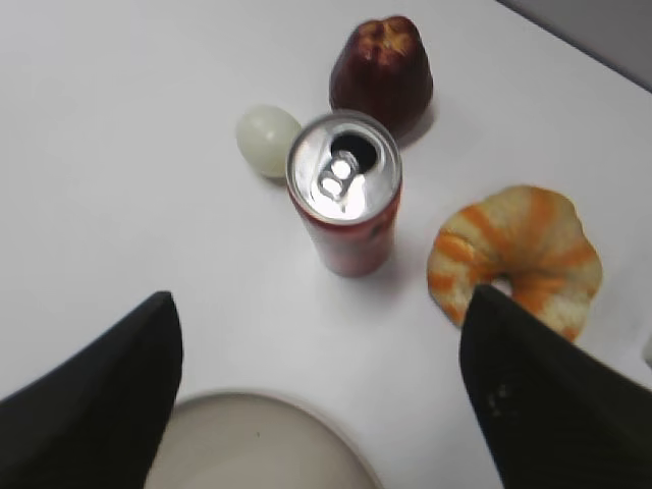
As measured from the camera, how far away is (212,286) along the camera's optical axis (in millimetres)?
355

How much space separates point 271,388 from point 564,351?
263mm

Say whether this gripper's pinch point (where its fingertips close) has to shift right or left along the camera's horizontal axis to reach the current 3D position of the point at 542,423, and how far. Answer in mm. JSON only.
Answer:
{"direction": "right", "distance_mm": 36}

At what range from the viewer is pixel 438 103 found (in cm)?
37.4

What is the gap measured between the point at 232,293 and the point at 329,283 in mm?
69

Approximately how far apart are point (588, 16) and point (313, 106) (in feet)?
0.66

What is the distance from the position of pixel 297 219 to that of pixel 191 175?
3.74 inches

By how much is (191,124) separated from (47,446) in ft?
1.18

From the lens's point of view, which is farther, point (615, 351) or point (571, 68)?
point (571, 68)

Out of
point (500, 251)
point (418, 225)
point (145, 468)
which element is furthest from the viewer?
point (418, 225)

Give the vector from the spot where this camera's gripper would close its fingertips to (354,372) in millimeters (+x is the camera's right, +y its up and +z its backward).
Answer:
(17, -67, -197)

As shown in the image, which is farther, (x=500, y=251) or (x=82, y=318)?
(x=82, y=318)

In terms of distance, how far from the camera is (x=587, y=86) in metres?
0.36

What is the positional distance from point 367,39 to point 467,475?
26.2 cm

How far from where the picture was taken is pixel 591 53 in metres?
0.36

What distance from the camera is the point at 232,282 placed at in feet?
1.16

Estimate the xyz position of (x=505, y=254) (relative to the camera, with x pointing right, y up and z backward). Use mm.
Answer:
(102, -16, -287)

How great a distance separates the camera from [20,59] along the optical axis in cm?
45.3

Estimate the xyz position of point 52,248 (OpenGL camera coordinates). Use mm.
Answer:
(-213, -17, -388)

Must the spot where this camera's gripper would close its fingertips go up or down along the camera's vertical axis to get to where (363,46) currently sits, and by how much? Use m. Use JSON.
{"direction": "up", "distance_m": 0.135}

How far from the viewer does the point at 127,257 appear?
0.38 meters

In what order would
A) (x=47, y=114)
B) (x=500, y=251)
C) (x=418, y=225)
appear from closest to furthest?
1. (x=500, y=251)
2. (x=418, y=225)
3. (x=47, y=114)

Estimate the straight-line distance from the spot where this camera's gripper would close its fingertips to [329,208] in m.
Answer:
0.10

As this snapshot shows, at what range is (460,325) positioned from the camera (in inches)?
12.02

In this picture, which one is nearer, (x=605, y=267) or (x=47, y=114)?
(x=605, y=267)

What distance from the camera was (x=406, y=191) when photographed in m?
0.36

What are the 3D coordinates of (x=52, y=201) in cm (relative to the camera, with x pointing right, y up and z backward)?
(-21.9, 2.0, -40.1)
